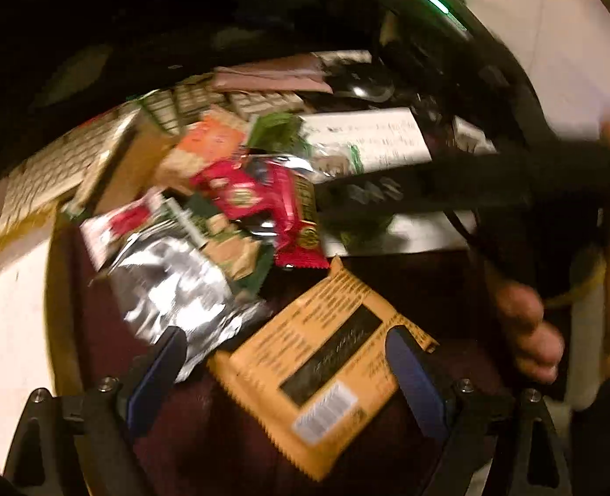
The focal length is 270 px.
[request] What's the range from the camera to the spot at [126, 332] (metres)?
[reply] Around 0.140 metres.
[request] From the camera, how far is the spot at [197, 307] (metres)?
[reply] Looks like 0.131 metres.
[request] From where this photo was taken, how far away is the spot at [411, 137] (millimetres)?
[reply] The camera is 260 millimetres from the spot at [411, 137].
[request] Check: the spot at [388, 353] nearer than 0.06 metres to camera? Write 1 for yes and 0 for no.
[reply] 0
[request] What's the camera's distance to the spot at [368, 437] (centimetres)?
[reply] Estimated at 11.6 centimetres.
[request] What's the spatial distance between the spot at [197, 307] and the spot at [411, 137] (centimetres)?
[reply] roughly 26.1 centimetres
